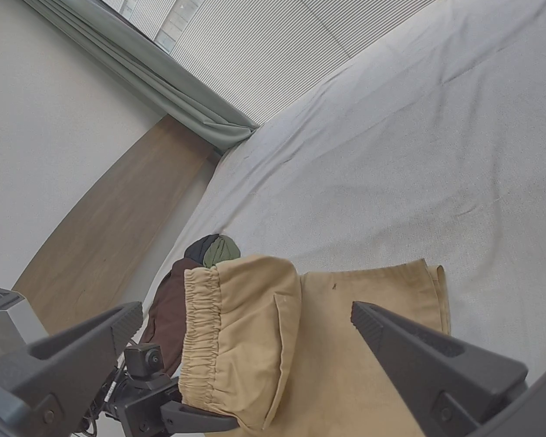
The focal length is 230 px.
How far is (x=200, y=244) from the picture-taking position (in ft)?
2.178

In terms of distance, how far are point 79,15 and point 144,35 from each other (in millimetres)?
463

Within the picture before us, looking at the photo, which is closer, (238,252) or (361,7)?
(238,252)

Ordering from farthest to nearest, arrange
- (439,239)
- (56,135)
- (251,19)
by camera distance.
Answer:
(251,19) → (56,135) → (439,239)

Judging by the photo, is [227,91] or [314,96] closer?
[314,96]

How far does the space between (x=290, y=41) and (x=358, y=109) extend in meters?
0.756

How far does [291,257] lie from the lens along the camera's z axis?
0.427m

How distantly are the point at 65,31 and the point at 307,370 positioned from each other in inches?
77.83

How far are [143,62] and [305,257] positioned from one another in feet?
4.501

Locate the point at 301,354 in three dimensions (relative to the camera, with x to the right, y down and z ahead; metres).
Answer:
(0.040, 0.176, 0.273)

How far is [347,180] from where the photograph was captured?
43.7 centimetres

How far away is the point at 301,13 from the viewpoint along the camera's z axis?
860 millimetres

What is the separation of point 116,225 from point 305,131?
903mm

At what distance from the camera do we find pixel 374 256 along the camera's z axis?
0.999ft

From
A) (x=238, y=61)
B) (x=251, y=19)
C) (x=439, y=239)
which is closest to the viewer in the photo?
(x=439, y=239)

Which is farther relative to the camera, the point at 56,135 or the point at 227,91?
the point at 227,91

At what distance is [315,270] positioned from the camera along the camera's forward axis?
368 millimetres

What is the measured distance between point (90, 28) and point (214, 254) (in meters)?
1.543

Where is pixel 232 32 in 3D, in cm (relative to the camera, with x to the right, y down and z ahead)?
(-19.5, -100.5, 96.8)

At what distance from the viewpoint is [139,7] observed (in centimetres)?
85.4

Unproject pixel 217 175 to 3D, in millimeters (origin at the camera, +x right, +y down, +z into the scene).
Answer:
(-316, -243, 1239)

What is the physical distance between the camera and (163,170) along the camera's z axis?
44.98 inches

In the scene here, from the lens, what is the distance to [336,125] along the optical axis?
1.990 ft
